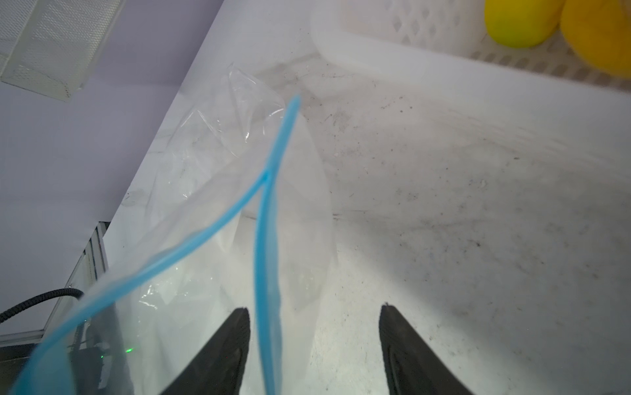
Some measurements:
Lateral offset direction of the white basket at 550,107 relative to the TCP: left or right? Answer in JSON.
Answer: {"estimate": "right"}
